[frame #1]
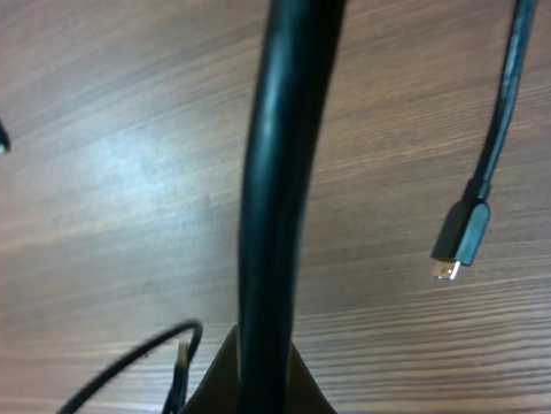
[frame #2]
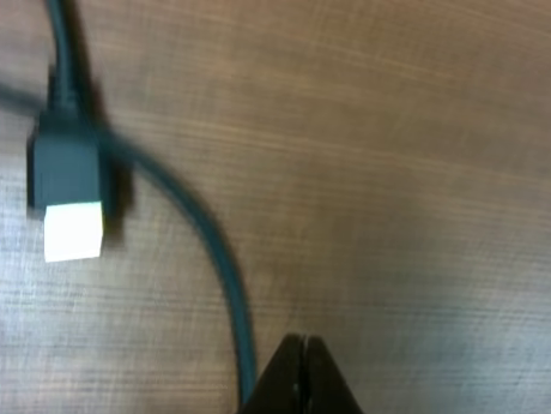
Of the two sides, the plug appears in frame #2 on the left.
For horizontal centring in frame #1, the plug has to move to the left.
